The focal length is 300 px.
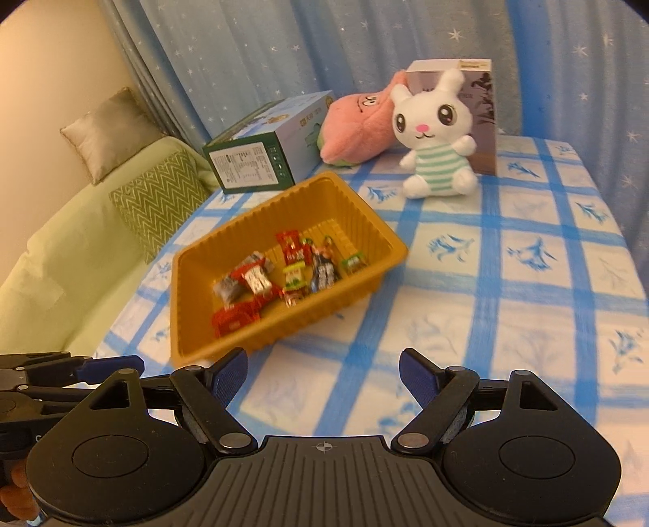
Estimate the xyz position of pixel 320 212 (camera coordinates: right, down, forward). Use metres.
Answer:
(-0.005, -0.102, 0.446)

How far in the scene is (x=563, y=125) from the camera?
1.417 feet

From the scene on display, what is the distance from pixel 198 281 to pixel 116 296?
107.7 cm

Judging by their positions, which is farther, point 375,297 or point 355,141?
point 355,141

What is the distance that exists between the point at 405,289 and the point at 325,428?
6.89 inches

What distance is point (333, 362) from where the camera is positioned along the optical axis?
12.13 inches

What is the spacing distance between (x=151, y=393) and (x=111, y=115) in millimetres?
1638

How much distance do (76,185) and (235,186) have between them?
1.109 metres

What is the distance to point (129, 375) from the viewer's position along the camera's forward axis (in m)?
0.076

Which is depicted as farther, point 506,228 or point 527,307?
point 506,228

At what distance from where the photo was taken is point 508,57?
39.0 cm

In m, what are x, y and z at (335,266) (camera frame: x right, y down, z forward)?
(0.014, -0.018, 0.378)

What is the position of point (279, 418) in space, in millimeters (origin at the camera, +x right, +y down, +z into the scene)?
(-45, 139, 281)

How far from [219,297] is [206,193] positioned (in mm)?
1102

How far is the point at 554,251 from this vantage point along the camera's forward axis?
0.977 feet

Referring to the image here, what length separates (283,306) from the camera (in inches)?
14.67

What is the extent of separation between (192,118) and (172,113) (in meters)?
0.136

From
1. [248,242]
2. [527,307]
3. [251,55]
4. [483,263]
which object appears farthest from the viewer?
[251,55]

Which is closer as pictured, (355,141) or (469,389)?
(469,389)

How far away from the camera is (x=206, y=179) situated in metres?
1.292

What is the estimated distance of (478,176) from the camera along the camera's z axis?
17.14 inches

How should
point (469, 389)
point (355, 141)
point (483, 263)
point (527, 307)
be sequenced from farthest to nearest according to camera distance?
point (355, 141), point (483, 263), point (527, 307), point (469, 389)

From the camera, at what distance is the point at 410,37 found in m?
0.522
